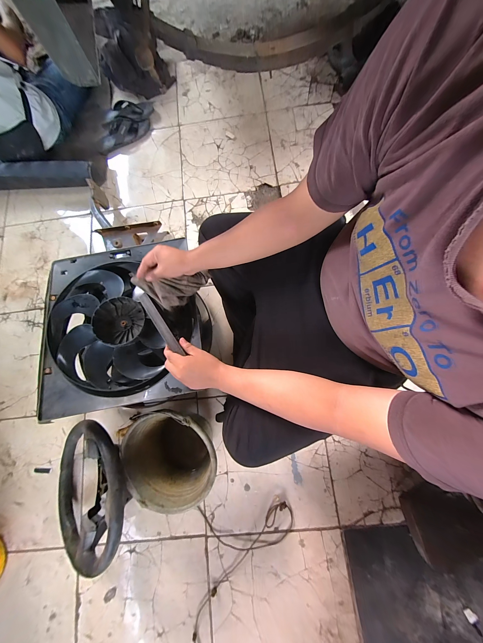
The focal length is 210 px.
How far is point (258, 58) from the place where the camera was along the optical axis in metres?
0.674

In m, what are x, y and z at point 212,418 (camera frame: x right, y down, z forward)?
(-0.098, 0.324, 0.718)

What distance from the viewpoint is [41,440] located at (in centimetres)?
70.4

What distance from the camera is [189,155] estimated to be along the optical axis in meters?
0.929

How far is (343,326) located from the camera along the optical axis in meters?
0.395

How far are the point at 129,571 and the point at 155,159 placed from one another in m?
1.456

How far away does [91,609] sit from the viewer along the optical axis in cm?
58.6

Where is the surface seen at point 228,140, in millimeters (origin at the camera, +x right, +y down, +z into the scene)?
(-55, -780, 925)

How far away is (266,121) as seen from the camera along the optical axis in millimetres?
906

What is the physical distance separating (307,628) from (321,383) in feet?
2.355

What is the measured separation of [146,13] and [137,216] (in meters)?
0.533

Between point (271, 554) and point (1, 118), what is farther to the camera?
point (1, 118)

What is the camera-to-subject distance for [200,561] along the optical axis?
0.619m

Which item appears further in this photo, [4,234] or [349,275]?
[4,234]

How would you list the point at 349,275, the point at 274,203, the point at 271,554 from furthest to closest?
the point at 271,554
the point at 274,203
the point at 349,275

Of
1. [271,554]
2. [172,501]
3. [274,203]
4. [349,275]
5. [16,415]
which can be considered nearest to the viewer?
[349,275]

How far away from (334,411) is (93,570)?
2.208 ft

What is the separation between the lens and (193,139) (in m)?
0.942

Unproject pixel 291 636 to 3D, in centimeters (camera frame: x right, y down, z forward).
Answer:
(13.2, 83.1, 56.6)

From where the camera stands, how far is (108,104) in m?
0.993

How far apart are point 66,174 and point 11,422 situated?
0.928 metres

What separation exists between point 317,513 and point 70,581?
73.3 centimetres

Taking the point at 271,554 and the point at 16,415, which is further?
the point at 16,415
